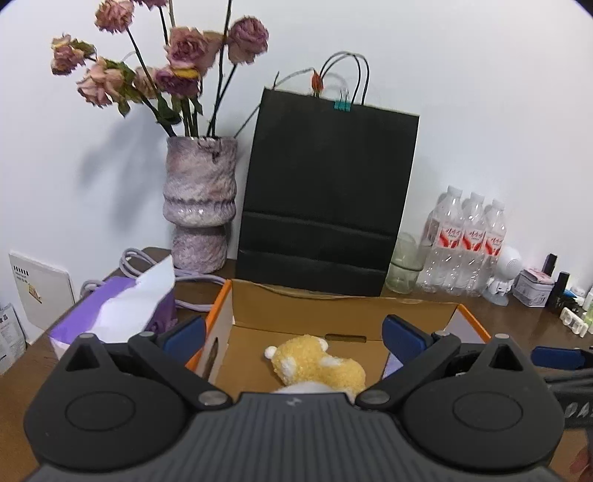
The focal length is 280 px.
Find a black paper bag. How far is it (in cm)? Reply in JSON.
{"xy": [328, 178], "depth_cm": 41.9}
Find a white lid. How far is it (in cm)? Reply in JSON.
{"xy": [451, 190], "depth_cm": 48.5}
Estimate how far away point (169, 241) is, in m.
0.587
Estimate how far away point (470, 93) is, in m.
0.436
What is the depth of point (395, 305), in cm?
35.0
